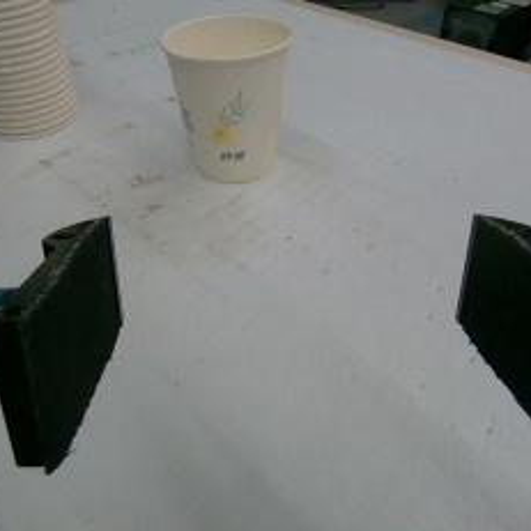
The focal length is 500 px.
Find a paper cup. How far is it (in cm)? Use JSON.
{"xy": [208, 67], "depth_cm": 25.8}
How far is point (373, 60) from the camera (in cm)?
44.7
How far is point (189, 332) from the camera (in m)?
0.23
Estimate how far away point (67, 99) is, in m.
0.37
